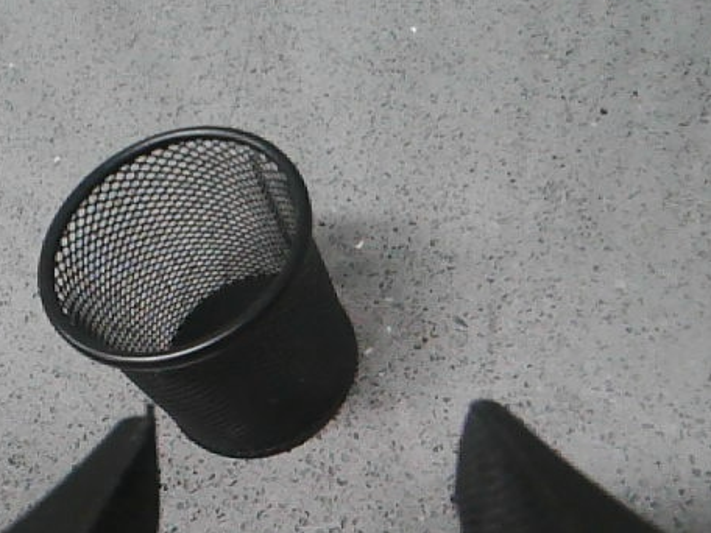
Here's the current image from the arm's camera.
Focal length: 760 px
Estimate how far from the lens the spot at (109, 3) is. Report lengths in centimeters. 46.2 cm
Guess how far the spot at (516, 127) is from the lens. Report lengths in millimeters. 352 mm
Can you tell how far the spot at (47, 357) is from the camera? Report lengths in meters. 0.333 m
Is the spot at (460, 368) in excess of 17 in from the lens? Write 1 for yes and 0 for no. 0
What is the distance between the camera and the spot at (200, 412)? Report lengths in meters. 0.252 m
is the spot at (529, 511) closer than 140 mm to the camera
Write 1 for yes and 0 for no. 1
